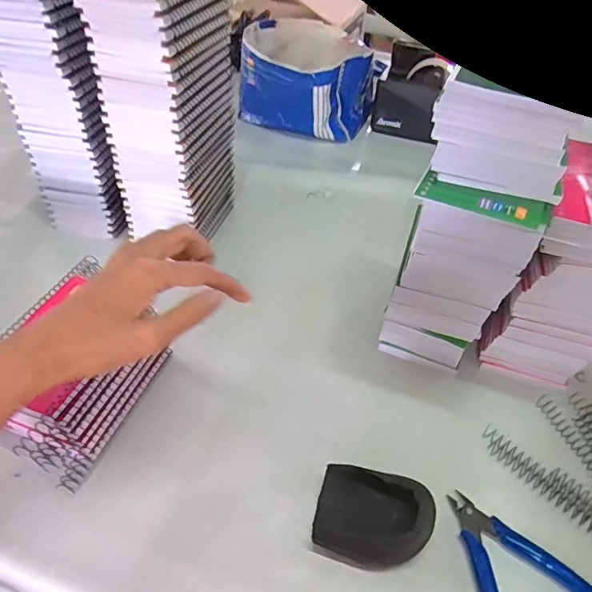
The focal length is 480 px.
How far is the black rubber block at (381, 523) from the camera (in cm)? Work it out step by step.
Edges: (316, 505), (433, 531)
Real size ≈ 9.1 cm
Size in pixels = √((433 − 316)² + (531 − 505)²) = 120 px
Depth = focal length × real size ÷ size in pixels = 480 × 9.1 ÷ 120 = 36.4 cm
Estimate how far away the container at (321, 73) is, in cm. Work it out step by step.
Edges: (240, 66), (386, 66)
Real size ≈ 26.0 cm
Size in pixels = 386 − 240 = 146 px
Depth = focal length × real size ÷ size in pixels = 480 × 26.0 ÷ 146 = 85.5 cm
